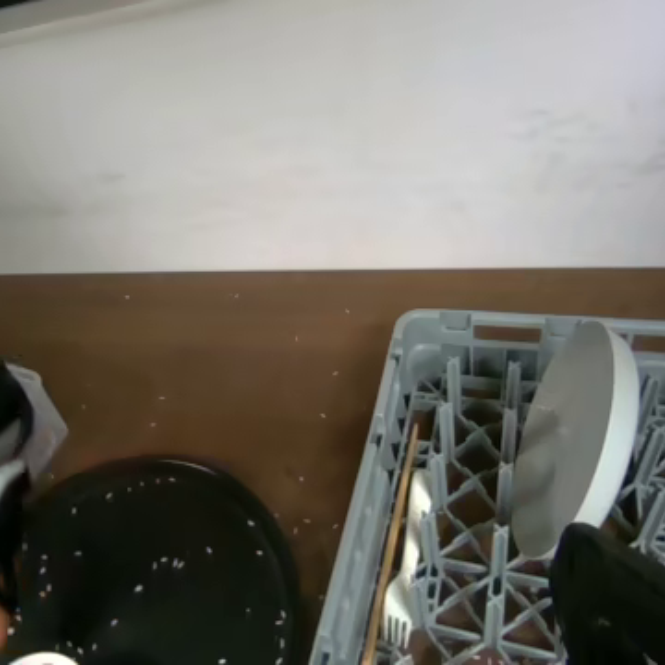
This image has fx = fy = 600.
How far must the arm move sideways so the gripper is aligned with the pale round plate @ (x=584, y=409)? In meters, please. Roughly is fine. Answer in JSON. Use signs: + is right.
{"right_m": 0.23}
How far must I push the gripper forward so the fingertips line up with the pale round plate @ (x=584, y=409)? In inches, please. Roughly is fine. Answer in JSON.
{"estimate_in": 11}
